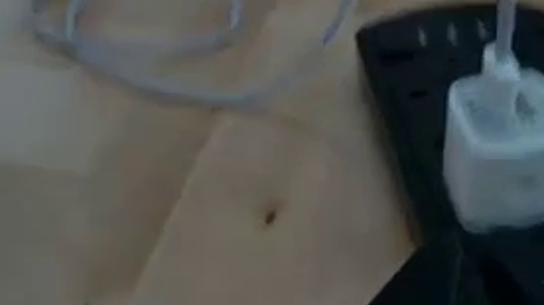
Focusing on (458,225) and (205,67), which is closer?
(458,225)

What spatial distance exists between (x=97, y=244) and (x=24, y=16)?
0.175 m

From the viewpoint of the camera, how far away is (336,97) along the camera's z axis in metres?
0.299

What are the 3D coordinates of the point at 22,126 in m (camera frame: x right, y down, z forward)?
(-0.107, -0.011, 0.310)

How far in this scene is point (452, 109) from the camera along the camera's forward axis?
18.4 cm

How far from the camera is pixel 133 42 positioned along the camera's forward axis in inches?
13.74

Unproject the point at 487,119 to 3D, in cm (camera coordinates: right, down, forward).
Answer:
(6.2, -1.0, 17.8)

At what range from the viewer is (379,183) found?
258 millimetres

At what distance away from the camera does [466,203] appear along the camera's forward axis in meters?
0.189

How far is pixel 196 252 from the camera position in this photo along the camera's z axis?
0.246 m

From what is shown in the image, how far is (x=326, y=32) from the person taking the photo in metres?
0.337

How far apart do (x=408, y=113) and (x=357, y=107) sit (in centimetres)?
5.3

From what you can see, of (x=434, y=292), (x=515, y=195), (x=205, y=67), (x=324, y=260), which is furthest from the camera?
(x=205, y=67)

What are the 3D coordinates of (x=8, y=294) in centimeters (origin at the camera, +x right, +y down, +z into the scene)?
(-8.9, 4.9, 24.5)

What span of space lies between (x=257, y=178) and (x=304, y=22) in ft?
0.370

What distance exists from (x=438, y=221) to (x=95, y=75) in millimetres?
197

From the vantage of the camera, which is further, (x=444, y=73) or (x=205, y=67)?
(x=205, y=67)

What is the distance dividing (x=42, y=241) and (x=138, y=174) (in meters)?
0.043

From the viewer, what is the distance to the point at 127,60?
0.338m

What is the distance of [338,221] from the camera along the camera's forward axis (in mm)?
248

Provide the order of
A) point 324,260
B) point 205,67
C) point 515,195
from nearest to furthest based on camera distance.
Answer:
point 515,195, point 324,260, point 205,67

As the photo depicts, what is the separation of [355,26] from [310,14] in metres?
0.027

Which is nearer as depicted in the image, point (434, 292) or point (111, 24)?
point (434, 292)
